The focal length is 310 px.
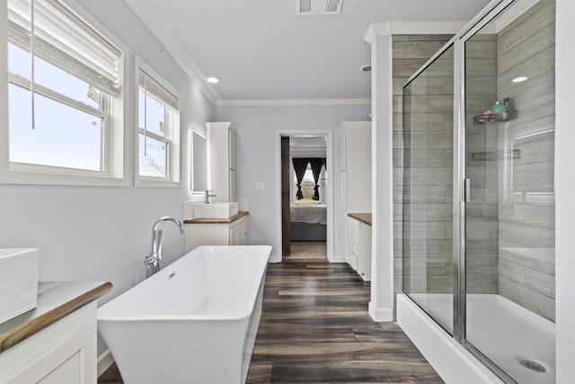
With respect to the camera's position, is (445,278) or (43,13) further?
(445,278)

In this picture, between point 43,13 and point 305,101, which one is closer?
point 43,13

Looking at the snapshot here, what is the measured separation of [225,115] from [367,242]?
107 inches

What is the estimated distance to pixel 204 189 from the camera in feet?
13.0

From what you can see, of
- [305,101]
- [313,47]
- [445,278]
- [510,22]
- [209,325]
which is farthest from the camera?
[305,101]

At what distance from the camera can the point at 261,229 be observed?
462cm

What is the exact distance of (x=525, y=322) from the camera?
5.61ft

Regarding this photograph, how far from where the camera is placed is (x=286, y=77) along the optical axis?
3.65 m

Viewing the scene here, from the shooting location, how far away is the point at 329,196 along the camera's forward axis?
15.1ft

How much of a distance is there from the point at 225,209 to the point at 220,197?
67 centimetres

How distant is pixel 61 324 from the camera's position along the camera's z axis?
771 mm

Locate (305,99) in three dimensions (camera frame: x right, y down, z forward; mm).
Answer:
(268, -1348, 4504)

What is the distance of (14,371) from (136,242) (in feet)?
5.50

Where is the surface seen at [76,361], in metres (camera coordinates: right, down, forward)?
(-0.57, 0.46, 0.83)

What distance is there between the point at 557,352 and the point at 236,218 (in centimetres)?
310

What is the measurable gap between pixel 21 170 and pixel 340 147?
12.1 ft

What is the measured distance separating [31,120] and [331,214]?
3.74 metres

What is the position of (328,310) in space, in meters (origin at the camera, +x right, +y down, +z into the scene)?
(0.36, 1.06, 2.76)

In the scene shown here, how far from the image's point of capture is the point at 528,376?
54.1 inches

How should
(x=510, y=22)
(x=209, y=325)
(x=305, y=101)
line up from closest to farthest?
(x=209, y=325), (x=510, y=22), (x=305, y=101)

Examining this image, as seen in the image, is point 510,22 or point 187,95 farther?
point 187,95

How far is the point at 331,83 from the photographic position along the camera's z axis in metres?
3.84

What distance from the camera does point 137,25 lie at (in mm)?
2262
